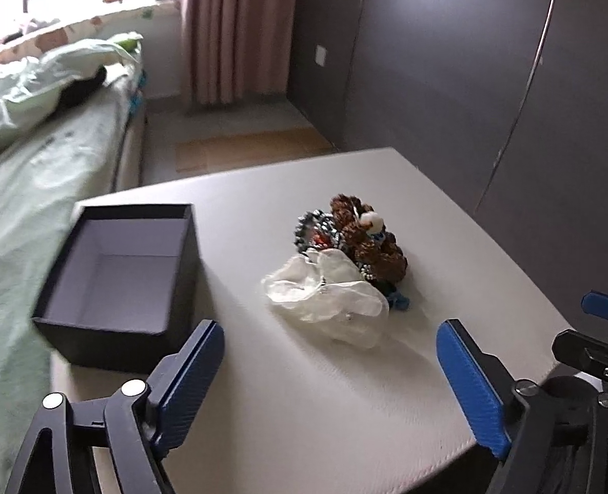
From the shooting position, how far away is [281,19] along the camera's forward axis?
132.3cm

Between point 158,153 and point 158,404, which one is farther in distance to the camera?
point 158,153

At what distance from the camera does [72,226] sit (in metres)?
0.198

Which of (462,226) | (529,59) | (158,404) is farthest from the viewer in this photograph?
(529,59)

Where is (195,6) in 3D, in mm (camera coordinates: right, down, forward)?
(-540, -1120, 1108)

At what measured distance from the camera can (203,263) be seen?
26.2cm

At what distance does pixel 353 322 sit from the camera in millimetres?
227

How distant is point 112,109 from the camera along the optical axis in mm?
582

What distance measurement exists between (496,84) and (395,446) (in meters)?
0.713

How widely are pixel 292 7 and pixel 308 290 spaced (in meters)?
1.644

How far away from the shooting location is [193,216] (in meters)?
0.231

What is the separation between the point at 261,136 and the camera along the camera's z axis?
1.367 metres

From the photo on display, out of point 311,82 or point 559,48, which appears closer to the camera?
point 559,48

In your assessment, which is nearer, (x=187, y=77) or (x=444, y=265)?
(x=444, y=265)

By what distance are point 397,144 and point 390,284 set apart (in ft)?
2.629

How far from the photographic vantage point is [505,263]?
280mm

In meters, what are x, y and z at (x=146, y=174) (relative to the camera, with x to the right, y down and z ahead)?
(-0.620, -0.276, 1.111)

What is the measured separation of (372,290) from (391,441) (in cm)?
10.4

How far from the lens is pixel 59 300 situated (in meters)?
0.172

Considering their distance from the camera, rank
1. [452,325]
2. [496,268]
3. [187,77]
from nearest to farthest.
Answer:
[452,325], [496,268], [187,77]

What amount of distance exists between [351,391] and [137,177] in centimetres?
93.7

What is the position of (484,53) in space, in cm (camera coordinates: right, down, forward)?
(40.3, -44.2, 53.3)

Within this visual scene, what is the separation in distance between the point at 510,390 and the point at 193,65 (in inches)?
67.06
